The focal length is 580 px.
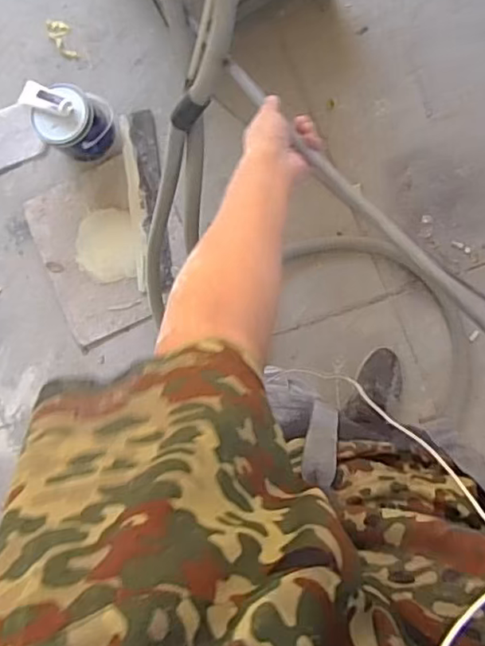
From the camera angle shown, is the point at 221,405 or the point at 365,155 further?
the point at 365,155

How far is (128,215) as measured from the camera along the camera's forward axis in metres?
1.412

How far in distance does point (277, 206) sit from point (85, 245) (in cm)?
100.2

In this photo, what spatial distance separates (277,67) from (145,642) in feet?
4.424

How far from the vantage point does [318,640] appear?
0.647ft

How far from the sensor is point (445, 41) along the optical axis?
4.260ft

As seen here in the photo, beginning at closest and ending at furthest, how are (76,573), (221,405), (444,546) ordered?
(76,573)
(221,405)
(444,546)

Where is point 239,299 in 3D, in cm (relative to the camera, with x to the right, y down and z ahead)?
(-0.2, -1.9, 42.9)

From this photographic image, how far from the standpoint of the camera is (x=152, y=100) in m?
1.405

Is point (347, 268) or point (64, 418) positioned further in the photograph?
point (347, 268)

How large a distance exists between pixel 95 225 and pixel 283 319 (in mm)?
516

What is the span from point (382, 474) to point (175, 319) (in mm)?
276

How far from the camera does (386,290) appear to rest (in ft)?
4.452

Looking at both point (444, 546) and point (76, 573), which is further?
point (444, 546)

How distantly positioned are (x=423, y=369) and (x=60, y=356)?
0.862 m

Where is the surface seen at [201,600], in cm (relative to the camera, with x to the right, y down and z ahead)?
(-1.3, 8.5, 19.6)

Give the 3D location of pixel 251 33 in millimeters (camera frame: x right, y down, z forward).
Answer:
(21, -681, 1288)

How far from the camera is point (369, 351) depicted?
136.8 centimetres

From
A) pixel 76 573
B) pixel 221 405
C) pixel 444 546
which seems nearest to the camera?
pixel 76 573

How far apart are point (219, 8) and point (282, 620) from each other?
0.779 meters

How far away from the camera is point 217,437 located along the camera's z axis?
0.276 metres

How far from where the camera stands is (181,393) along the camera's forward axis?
31.5 cm

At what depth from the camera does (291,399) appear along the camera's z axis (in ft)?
2.477
